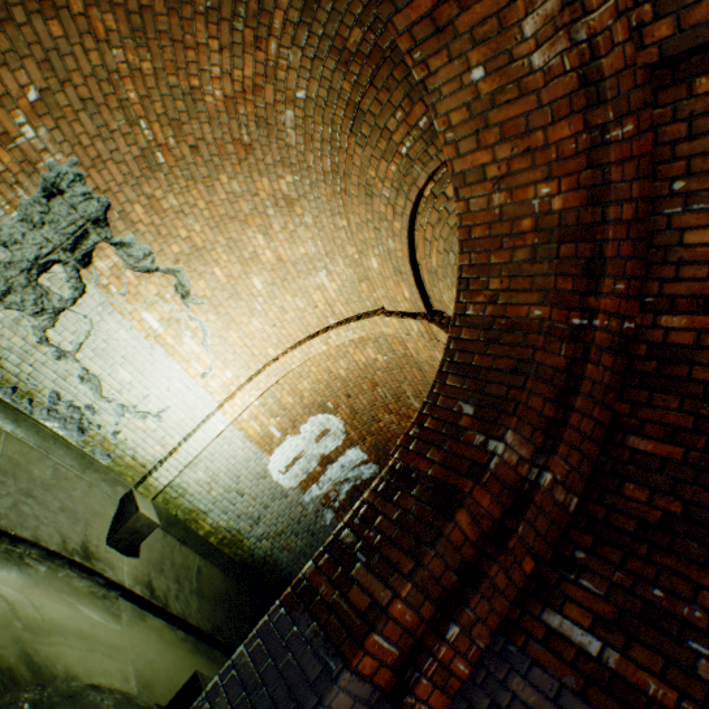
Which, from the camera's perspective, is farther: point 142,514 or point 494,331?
point 142,514

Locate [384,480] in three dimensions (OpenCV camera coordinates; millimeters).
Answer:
(193, 813, 2634)

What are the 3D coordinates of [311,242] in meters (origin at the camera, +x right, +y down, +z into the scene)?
(-0.57, -1.47, 5.60)

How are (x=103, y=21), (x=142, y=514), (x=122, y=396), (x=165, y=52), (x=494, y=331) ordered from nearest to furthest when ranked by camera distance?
1. (x=494, y=331)
2. (x=103, y=21)
3. (x=165, y=52)
4. (x=142, y=514)
5. (x=122, y=396)

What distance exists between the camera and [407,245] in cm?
449

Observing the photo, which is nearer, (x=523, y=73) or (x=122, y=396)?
(x=523, y=73)

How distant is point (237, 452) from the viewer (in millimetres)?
6839

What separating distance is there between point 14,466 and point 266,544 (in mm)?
4142

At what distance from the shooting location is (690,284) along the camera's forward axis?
236 cm

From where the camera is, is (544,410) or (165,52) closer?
(544,410)

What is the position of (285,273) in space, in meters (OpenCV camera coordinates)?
(-0.99, -1.14, 6.03)

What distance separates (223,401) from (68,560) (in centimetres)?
281

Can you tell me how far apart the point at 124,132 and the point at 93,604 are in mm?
4736

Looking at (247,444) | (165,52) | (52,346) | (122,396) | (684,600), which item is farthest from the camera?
(247,444)

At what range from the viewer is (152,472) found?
5.98 metres

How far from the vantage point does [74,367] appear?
5.19 meters

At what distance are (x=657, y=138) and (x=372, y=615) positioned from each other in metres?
2.98

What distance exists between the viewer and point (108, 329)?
17.4 feet

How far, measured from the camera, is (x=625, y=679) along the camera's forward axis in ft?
6.07

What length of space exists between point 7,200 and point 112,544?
3.99 m

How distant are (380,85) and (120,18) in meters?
2.03

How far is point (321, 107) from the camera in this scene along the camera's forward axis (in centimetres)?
397

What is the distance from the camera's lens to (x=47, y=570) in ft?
13.3
